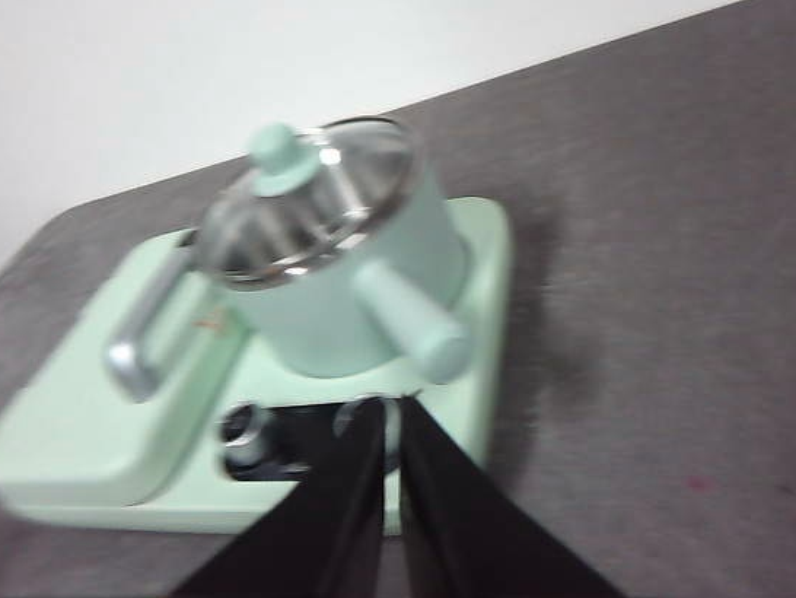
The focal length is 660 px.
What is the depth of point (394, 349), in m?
0.389
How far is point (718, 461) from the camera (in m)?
0.325
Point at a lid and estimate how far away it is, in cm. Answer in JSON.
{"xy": [321, 185], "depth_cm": 41.3}
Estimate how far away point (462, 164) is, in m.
0.647
